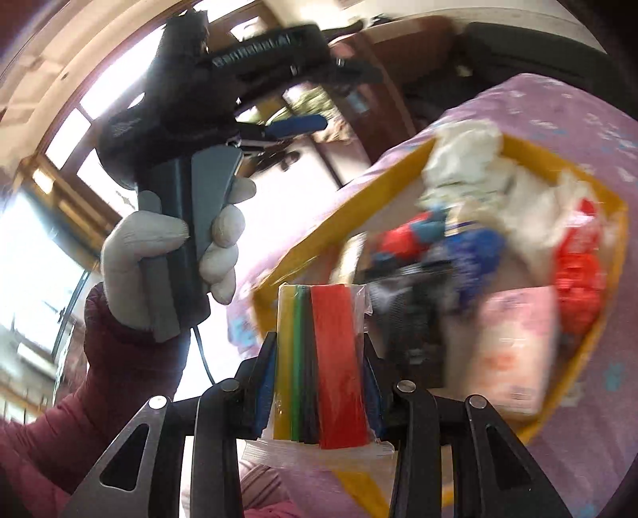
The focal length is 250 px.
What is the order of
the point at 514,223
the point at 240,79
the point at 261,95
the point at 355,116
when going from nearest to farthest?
the point at 240,79
the point at 261,95
the point at 514,223
the point at 355,116

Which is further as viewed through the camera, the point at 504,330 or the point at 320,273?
the point at 320,273

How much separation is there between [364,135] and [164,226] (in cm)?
76.0

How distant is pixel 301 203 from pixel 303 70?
5.879 feet

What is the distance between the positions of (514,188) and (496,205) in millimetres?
41

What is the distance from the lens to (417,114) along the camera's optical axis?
40.23 inches

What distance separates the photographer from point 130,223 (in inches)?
3.79

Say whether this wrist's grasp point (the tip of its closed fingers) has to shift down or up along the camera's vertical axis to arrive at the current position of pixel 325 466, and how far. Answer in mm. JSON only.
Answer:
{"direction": "down", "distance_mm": 45}

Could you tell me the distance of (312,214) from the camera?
304 millimetres

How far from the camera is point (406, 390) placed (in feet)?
0.242

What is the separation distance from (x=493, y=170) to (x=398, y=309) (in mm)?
177

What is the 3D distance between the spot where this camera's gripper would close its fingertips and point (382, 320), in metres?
0.045

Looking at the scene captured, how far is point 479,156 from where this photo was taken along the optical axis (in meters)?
0.174

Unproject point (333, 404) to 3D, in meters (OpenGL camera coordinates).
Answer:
(0.008, -0.053, -0.091)

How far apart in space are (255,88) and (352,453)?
0.566 feet

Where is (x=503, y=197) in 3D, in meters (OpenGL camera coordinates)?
(0.166, 0.069, -0.160)

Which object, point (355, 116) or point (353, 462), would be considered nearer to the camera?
point (353, 462)

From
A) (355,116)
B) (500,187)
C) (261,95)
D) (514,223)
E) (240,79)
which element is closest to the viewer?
(240,79)

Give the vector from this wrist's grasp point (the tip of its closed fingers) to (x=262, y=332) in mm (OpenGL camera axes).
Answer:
(-44, -11, -65)

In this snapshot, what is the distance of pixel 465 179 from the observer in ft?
0.574

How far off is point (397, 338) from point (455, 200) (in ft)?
0.429

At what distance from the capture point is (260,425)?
0.069m

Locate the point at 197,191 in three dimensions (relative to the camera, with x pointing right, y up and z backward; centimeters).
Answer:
(-6.3, 4.5, -11.6)

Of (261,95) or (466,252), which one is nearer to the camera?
(261,95)

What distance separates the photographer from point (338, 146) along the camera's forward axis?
64.48 inches

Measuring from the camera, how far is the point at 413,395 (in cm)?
7.0

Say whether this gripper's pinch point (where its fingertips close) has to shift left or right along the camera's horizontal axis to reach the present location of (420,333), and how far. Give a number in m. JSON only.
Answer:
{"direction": "right", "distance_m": 0.062}
